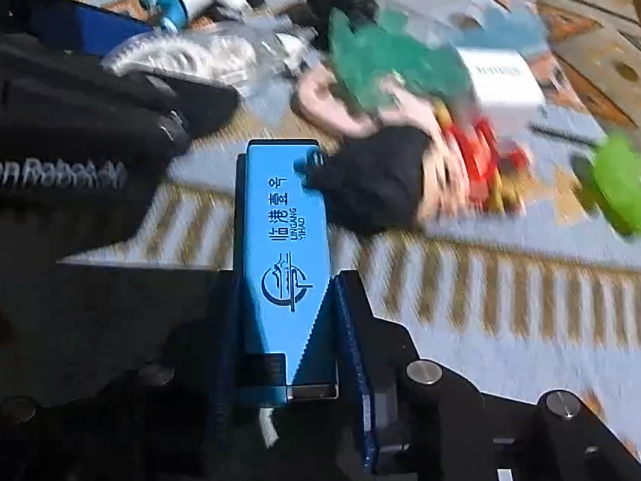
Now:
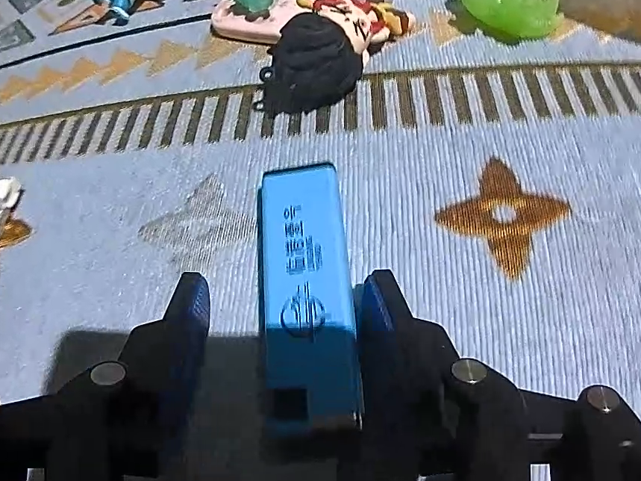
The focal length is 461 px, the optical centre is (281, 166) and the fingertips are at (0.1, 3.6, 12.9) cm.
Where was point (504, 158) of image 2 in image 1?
[599, 390]
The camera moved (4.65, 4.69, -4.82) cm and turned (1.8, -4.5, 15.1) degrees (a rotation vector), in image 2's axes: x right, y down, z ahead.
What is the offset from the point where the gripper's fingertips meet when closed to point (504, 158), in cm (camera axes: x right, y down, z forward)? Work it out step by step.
Match in image 1: (599, 390)
Lens distortion: too large to triangulate
Estimated depth ≈ 14.3 cm
Right of the camera ≈ 7.6 cm
Down from the camera ≈ -0.3 cm
Offset = (right, down, depth) - fingertips = (7.6, -0.3, 14.3) - (0.1, 3.6, 12.9) = (7.5, -3.9, 1.4) cm
Between the fingers? no
